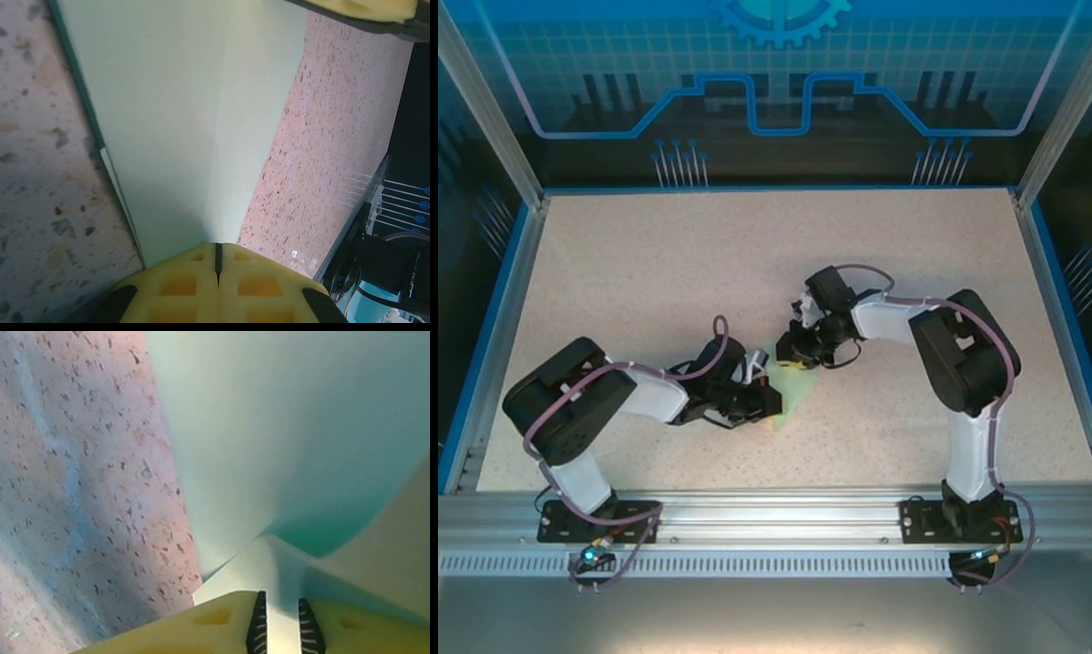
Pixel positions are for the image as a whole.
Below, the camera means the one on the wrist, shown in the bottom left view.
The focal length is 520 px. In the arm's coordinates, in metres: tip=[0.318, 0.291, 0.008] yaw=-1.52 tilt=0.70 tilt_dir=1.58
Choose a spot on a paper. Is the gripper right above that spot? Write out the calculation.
Paper: at (357, 432)
Going straight down, the gripper lands at: (296, 606)
Offset right in the image ~ 0.011 m
Offset up in the image ~ 0.039 m
Image right, in the arm's axes = (cos(yaw), sin(yaw)) = (cos(-1.52), sin(-1.52)) = (0.051, -0.999)
Image up, in the arm's axes = (-sin(yaw), cos(yaw)) = (0.999, 0.051)
Move = offset right * image right + offset up * image up = 0.011 * (0.051, -0.999) + 0.039 * (0.999, 0.051) = (0.040, -0.009) m
Target = tip + move = (0.318, 0.291) + (0.040, -0.009) = (0.358, 0.282) m
Length of the move = sqrt(0.040**2 + (-0.009)**2) = 0.041 m
Lined up (within 0.02 m)? 0.041 >= 0.02, so no
